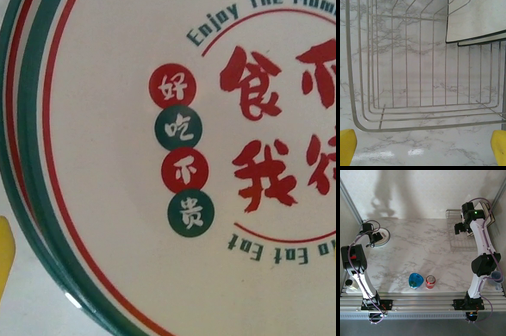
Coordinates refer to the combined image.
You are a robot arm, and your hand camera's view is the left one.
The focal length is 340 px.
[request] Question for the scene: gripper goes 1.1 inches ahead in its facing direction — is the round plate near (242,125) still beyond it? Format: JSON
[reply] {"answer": true}
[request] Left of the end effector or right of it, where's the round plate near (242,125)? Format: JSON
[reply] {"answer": "right"}
